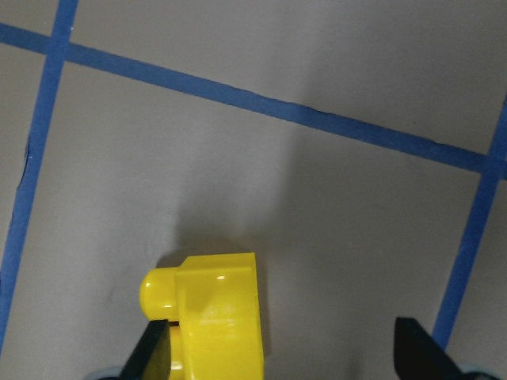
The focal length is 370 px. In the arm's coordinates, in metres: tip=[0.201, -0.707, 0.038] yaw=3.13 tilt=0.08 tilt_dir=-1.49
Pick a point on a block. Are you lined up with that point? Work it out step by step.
Block: at (211, 313)
Where the gripper would land: (279, 295)
Error right in the picture ≈ -0.033 m
Error up in the picture ≈ 0.003 m
Picture right, in the arm's axes = (cos(yaw), sin(yaw)) = (cos(3.13), sin(3.13)) = (-1.000, 0.012)
Picture up, in the arm's axes = (-sin(yaw), cos(yaw)) = (-0.012, -1.000)
Move = error right * picture right + error up * picture up = -0.033 * (-1.000, 0.012) + 0.003 * (-0.012, -1.000) = (0.033, -0.003) m
New position = tip + move = (0.201, -0.707) + (0.033, -0.003) = (0.234, -0.710) m
Length of the move = sqrt(0.033^2 + (-0.003)^2) = 0.033 m
Lined up (within 0.02 m)? 0.033 >= 0.02, so no
